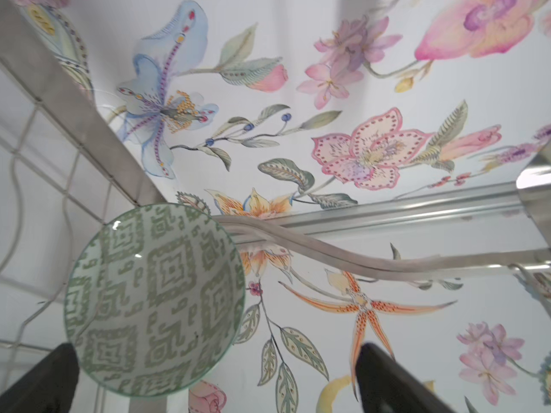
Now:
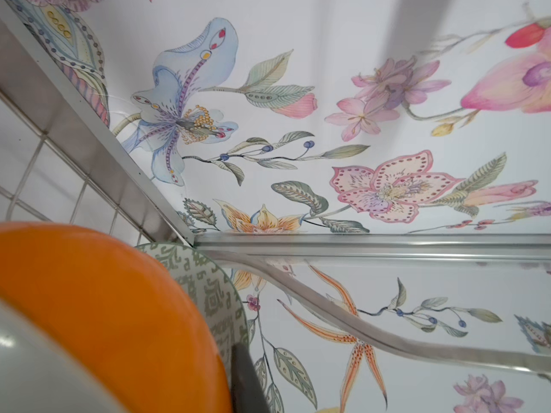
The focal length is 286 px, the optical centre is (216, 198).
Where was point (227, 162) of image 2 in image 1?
[213, 147]
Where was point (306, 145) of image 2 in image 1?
[284, 118]
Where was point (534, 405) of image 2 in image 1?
[534, 342]
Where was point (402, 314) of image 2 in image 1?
hidden
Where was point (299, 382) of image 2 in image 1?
[309, 357]
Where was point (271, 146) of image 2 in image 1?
[251, 124]
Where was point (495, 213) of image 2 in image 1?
[470, 165]
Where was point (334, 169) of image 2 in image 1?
[314, 140]
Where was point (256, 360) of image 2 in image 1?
[264, 342]
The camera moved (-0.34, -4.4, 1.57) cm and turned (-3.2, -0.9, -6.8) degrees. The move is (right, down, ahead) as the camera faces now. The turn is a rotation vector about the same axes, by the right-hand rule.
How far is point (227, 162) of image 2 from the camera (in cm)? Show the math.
In image 1: (213, 147)
Lens distortion: small
With the camera's turn undone = (213, 147) rotated by (3.2, 0.9, 6.8) degrees = (225, 131)
Disparity in y = 131 - 162 = -31 px
Pixels from centre = 131 - 198 = -67 px
Depth = (focal length · move down - pixels from centre · move ahead) / disparity = (286 · (-4.4) - (-67) · 1.57) / (-31) = (-1258.4 - (-105.19)) / (-31) = -1153.21 / (-31) = 37.2 cm
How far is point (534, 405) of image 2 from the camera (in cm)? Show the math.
In image 1: (534, 342)
Lens distortion: small, but non-square pixels can throw off triangulation
Depth by eye ≈ 37.9 cm
